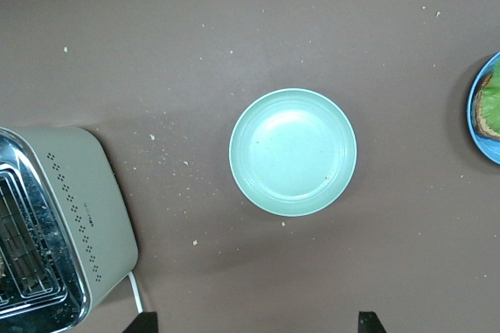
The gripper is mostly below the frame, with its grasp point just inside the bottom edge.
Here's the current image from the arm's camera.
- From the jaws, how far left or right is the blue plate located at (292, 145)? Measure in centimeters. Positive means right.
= 2.8
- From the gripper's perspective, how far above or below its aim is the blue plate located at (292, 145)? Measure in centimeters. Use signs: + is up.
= 10.1
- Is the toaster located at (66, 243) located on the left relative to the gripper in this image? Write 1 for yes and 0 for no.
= 1
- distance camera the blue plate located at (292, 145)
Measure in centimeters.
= 54.1
